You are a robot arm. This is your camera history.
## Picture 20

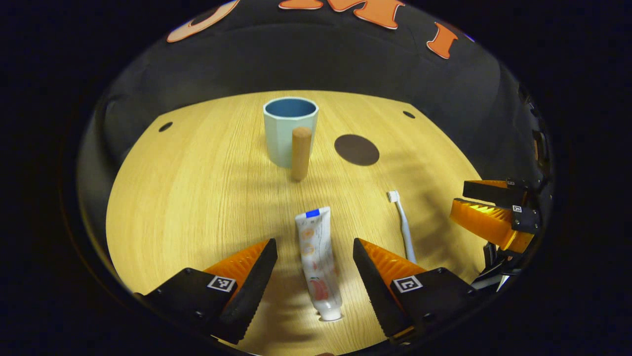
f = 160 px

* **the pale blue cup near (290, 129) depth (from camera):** 0.172 meters
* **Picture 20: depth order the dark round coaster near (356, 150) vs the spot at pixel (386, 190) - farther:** The dark round coaster near (356, 150)
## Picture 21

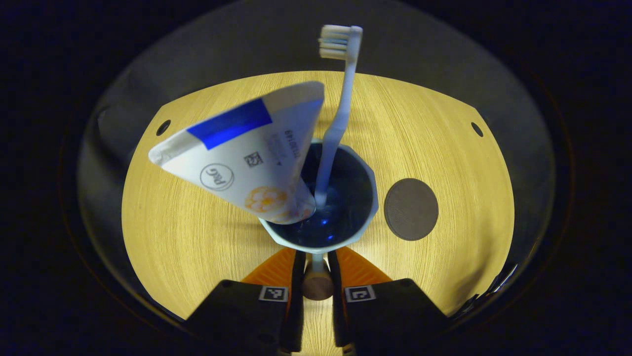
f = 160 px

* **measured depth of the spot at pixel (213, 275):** 0.174 meters
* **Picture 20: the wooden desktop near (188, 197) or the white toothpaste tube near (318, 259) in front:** The white toothpaste tube
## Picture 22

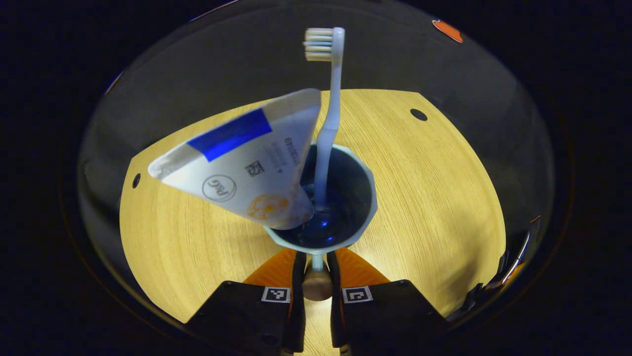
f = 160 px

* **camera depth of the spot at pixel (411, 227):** 0.242 meters
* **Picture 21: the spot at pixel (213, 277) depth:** 0.174 meters
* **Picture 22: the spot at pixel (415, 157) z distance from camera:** 0.305 meters
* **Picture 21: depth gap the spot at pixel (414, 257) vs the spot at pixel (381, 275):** 0.102 meters
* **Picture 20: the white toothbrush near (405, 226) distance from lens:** 0.197 meters
